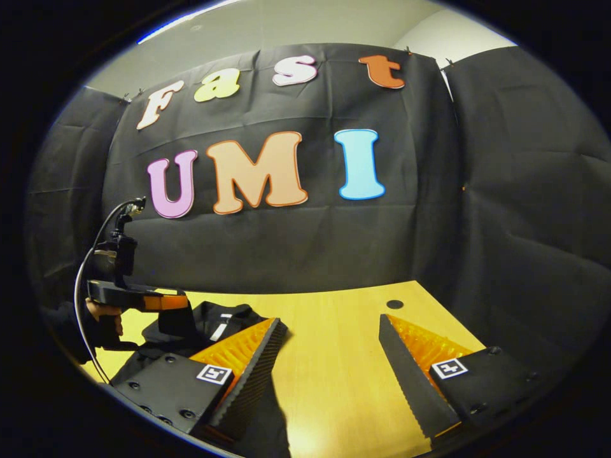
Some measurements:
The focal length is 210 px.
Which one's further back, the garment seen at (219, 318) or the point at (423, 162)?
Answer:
I'd go with the point at (423, 162).
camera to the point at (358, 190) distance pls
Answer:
The camera is 71.2 cm from the point at (358, 190).
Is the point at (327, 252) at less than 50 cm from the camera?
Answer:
no
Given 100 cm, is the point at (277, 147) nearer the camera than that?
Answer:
yes
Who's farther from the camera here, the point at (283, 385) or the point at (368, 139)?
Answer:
The point at (368, 139), I'd say.
